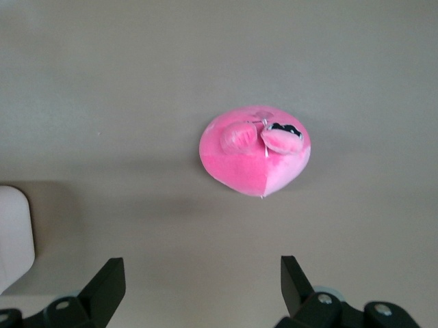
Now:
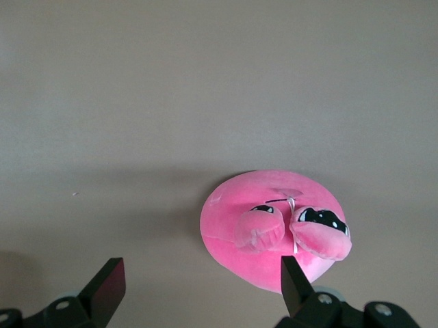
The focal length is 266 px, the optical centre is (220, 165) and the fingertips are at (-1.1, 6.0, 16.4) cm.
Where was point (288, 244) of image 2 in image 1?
[261, 150]
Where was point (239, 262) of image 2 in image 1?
[227, 168]
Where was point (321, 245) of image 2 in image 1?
[280, 142]
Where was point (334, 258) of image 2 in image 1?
[289, 152]
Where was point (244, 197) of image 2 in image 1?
[230, 121]
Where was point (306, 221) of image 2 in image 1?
[272, 129]
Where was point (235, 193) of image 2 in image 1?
[224, 120]
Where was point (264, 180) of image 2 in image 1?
[246, 110]
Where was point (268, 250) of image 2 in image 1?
[246, 155]
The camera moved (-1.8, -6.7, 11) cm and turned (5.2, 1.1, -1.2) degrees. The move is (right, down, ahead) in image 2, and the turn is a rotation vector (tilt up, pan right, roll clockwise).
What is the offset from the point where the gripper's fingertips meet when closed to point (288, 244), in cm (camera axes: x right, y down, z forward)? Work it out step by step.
Match in image 1: (261, 150)
Lens distortion: small
Without the rotation = (261, 150) rotated by (-5.2, -1.1, 1.2) degrees = (256, 175)
Disparity in y = 175 - 244 = -69 px
Pixels from centre = 175 - 165 = 10 px
Depth = (focal length · move down - pixels from centre · move ahead) / disparity = (266 · (-6.7) - 10 · 11) / (-69) = (-1782.2 - 110) / (-69) = -1892.2 / (-69) = 27.4 cm
Right of the camera = (x - centre x) · depth / focal length = (288 - 220) · 27.4 / 266 = 7.0 cm
Down from the camera = (y - centre y) · depth / focal length = (244 - 165) · 27.4 / 266 = 8.1 cm
Offset = (right, down, depth) - fingertips = (7.0, 8.1, 27.4) - (-1.1, 6.0, 16.4) = (8.1, 2.1, 11.0) cm
Would closing now pinch that exact spot? no
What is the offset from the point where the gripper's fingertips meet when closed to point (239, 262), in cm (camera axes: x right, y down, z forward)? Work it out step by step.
Match in image 1: (227, 168)
Lens distortion: small
Without the rotation = (227, 168) rotated by (-5.2, -1.1, 1.2) degrees = (222, 192)
Disparity in y = 192 - 262 = -70 px
Pixels from centre = 192 - 165 = 27 px
Depth = (focal length · move down - pixels from centre · move ahead) / disparity = (266 · (-6.7) - 27 · 11) / (-70) = (-1782.2 - 297) / (-70) = -2079.2 / (-70) = 29.7 cm
Right of the camera = (x - centre x) · depth / focal length = (239 - 220) · 29.7 / 266 = 2.1 cm
Down from the camera = (y - centre y) · depth / focal length = (262 - 165) · 29.7 / 266 = 10.8 cm
Offset = (right, down, depth) - fingertips = (2.1, 10.8, 29.7) - (-1.1, 6.0, 16.4) = (3.2, 4.8, 13.3) cm
Would closing now pinch that exact spot? no
